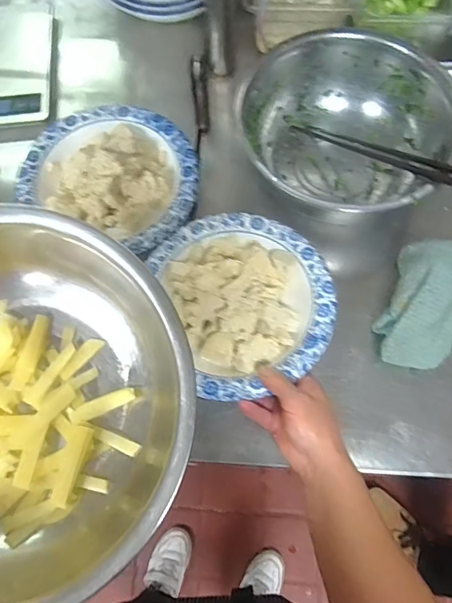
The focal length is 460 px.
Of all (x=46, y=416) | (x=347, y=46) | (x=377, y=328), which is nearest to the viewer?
(x=46, y=416)

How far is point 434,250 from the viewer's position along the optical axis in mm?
497

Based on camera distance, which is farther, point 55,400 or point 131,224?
point 131,224

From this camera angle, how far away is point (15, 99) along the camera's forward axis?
0.637 m

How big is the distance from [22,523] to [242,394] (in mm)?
214

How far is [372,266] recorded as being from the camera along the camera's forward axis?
60.4 cm

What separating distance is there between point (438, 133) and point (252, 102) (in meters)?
0.223

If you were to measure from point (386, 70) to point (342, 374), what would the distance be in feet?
1.278

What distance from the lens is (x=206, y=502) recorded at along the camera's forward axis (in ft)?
3.900

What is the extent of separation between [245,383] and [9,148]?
1.489ft

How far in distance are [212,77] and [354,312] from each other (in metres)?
0.399

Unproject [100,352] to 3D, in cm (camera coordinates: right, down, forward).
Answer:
(-10.9, 4.4, 40.3)

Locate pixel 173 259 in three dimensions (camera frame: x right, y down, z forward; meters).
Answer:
(-0.061, -0.049, 0.536)

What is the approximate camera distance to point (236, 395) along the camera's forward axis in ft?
1.502

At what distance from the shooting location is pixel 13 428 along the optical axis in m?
0.369

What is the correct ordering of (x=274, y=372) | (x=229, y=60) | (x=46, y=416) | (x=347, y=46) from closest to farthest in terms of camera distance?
(x=46, y=416), (x=274, y=372), (x=347, y=46), (x=229, y=60)

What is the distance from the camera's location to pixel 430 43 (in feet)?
2.125

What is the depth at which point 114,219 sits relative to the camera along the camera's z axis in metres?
0.545

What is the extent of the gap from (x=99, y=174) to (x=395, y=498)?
1044 millimetres

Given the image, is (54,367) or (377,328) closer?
(54,367)

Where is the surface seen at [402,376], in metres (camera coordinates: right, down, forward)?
(0.200, 0.085, 0.521)

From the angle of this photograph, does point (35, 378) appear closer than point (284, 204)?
Yes

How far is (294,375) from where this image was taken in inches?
18.21
